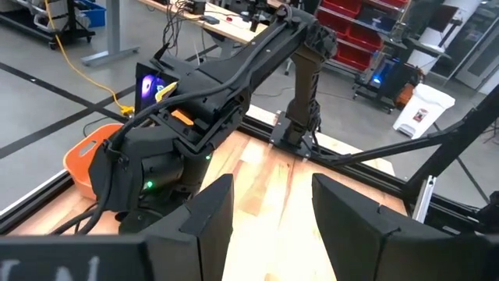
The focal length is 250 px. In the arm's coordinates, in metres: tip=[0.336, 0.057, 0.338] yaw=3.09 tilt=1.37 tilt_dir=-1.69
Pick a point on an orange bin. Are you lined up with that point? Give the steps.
Orange bin: at (79, 157)
Going straight down, the gripper lands: below the picture
Offset right in the picture ≈ -0.244 m
Offset up in the picture ≈ 0.270 m
Picture right, in the arm's axes = (cos(yaw), sin(yaw)) = (cos(3.09), sin(3.09)) = (-0.999, 0.052)
Picture up, in the arm's axes = (-sin(yaw), cos(yaw)) = (-0.052, -0.999)
Move = offset right × picture right + offset up × picture up = -0.244 × (-0.999, 0.052) + 0.270 × (-0.052, -0.999) = (0.230, -0.282) m
Target = tip + move = (0.336, 0.057) + (0.230, -0.282) = (0.566, -0.225) m
Distance to move = √(0.230² + (-0.282)²) = 0.364 m
Lined up (within 0.02 m)? 0.364 ≥ 0.02, so no
